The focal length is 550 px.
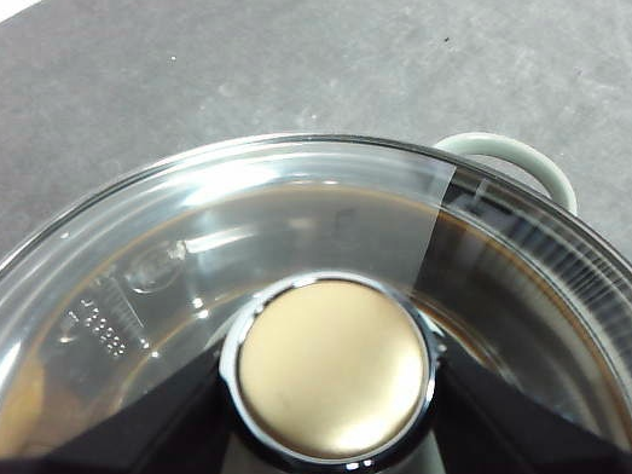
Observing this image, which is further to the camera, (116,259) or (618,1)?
(618,1)

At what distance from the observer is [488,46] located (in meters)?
0.47

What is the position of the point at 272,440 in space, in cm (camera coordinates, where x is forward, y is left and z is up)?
(9.5, 0.7, -3.5)

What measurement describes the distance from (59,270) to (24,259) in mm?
12

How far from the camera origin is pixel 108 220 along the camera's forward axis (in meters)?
0.20

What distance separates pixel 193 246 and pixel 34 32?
0.37 meters

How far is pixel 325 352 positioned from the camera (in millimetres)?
103

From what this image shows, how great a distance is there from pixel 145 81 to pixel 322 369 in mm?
394

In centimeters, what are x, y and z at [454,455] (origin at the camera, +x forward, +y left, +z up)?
(10.4, -2.7, -4.2)

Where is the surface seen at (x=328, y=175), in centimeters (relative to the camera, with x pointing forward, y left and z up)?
(21.6, -0.5, 2.4)

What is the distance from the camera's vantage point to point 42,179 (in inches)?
15.31

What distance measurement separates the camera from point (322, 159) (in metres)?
0.22

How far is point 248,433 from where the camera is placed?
97 mm

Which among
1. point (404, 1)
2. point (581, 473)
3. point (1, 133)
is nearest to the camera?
point (581, 473)

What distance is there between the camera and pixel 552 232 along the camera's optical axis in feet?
0.65

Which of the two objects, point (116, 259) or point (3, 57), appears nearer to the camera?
point (116, 259)

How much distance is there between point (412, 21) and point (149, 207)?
36.3 cm

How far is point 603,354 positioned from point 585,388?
0.047ft

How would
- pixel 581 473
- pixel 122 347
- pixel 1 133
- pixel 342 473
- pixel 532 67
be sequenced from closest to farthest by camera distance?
1. pixel 581 473
2. pixel 342 473
3. pixel 122 347
4. pixel 1 133
5. pixel 532 67

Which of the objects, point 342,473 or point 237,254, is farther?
point 237,254

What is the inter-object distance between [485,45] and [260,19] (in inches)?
7.68

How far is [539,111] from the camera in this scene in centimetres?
42.7

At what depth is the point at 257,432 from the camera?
9.6 centimetres
